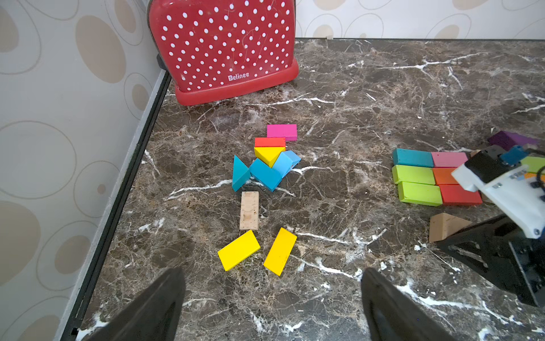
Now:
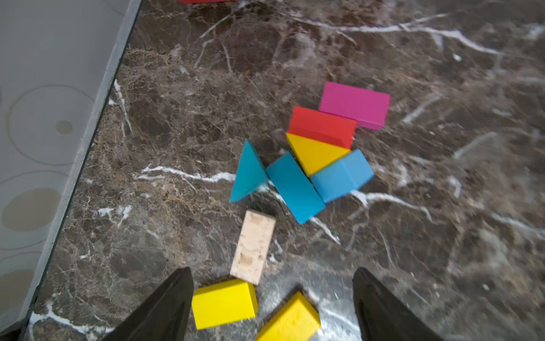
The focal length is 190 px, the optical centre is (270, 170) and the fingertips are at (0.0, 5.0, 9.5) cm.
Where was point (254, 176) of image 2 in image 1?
[244, 170]
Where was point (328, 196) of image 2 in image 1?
[282, 173]
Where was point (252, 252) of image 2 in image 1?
[250, 211]
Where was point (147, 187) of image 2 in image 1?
[175, 202]
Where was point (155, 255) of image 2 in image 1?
[186, 243]
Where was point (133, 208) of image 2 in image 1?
[166, 218]
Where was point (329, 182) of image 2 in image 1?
[280, 165]
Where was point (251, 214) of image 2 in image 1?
[245, 192]
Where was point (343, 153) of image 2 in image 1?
[282, 149]
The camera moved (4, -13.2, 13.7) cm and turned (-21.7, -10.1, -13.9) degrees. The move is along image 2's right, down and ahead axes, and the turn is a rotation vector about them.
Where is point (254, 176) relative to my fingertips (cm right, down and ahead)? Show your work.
Match in image 1: (244, 170)
Lens distortion: small
With the camera's turn undone = (244, 170) rotated by (21.7, 10.1, 13.9) degrees = (287, 93)
Disparity in y = 93 − 176 = -83 px
Pixels from centre = 93 − 170 = -77 px
Depth = (focal length × move down − pixels from centre × move ahead) ÷ disparity = (190 × (-13.2) − (-77) × 13.7) ÷ (-83) = (-2508 − (-1054.9)) ÷ (-83) = -1453.1 ÷ (-83) = 17.5 cm
Right of the camera = (x − centre x) × depth ÷ focal length = (254 − 270) × 17.5 ÷ 190 = -1.5 cm
Down from the camera = (y − centre y) × depth ÷ focal length = (176 − 170) × 17.5 ÷ 190 = 0.6 cm
Offset = (right, down, depth) − fingertips = (-1.5, 0.6, 17.5) − (0.0, 5.0, 9.5) = (-1.5, -4.4, 8.0) cm
Is that point where the fingertips would close? no
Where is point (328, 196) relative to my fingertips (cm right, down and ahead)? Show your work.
Match in image 1: (282, 173)
Lens distortion: small
With the camera's turn undone = (282, 173) rotated by (21.7, 10.1, 13.9) degrees = (327, 105)
Disparity in y = 105 − 196 = -91 px
Pixels from centre = 105 − 170 = -65 px
Depth = (focal length × move down − pixels from centre × move ahead) ÷ disparity = (190 × (-13.2) − (-65) × 13.7) ÷ (-91) = (-2508 − (-890.5)) ÷ (-91) = -1617.5 ÷ (-91) = 17.8 cm
Right of the camera ≈ 5.5 cm
Down from the camera ≈ 2.3 cm
Offset = (right, down, depth) − fingertips = (5.5, 2.3, 17.8) − (0.0, 5.0, 9.5) = (5.5, -2.7, 8.3) cm
Is that point where the fingertips would close? no
